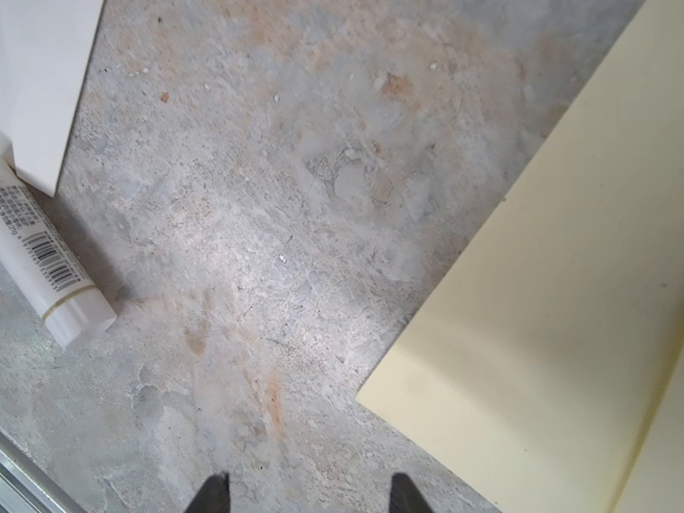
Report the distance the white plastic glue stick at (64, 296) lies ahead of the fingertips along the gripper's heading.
8.3 cm in the pointing direction.
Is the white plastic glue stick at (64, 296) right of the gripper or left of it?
Going by the photo, left.
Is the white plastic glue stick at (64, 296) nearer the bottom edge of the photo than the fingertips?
No.
